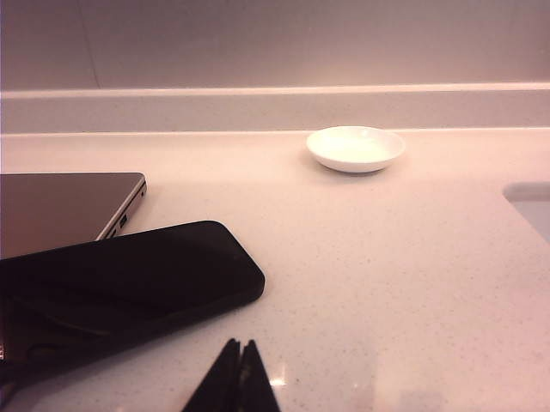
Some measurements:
Is the tool tip closer to the small white dish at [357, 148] or the phone?
[1] the phone [2] the small white dish
1
